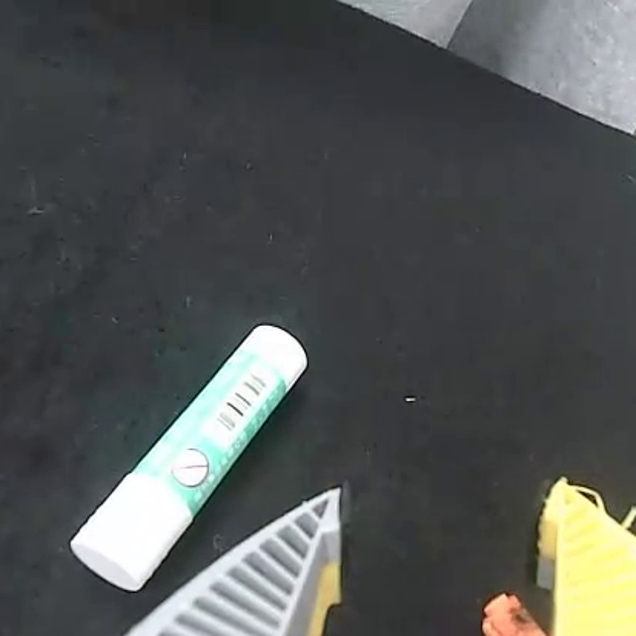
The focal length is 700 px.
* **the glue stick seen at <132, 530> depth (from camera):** 182 mm
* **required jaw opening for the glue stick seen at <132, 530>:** 20 mm
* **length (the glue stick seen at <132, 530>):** 89 mm
